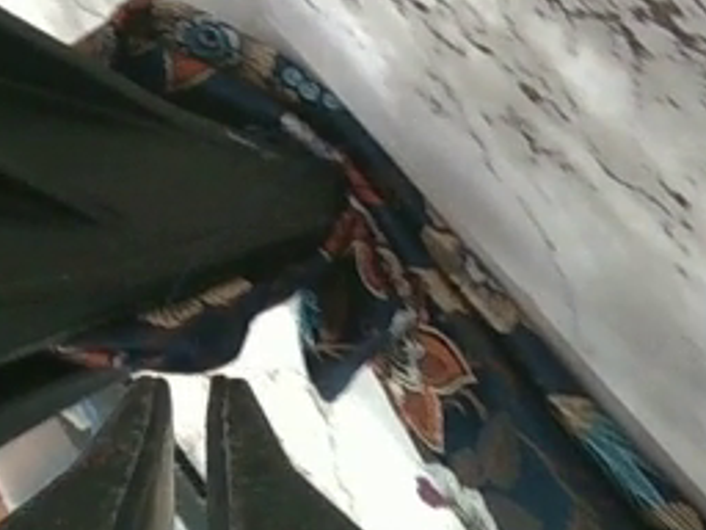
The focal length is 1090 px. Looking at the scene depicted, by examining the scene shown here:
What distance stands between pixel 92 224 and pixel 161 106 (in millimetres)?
24

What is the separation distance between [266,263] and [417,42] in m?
0.040

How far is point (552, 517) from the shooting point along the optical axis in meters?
0.155

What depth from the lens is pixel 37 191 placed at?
145 mm

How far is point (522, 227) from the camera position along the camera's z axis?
14.7cm

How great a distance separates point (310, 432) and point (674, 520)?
0.113 m

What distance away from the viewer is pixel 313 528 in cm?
9.1

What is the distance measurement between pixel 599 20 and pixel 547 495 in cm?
6.9

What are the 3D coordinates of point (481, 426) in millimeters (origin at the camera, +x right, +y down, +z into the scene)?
(18, 24, 162)

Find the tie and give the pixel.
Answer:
[450,379]

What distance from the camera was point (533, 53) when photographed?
0.421 feet

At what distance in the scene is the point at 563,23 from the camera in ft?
0.400

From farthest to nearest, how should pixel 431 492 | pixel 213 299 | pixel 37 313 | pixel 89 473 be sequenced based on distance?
pixel 431 492
pixel 213 299
pixel 37 313
pixel 89 473

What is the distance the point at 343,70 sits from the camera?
0.530 ft

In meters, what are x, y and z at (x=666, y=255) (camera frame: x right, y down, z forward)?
(0.035, -0.001, 0.128)

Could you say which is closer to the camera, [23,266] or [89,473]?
[89,473]

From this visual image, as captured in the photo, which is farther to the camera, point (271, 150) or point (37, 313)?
point (271, 150)

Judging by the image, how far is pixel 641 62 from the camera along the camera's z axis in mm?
116
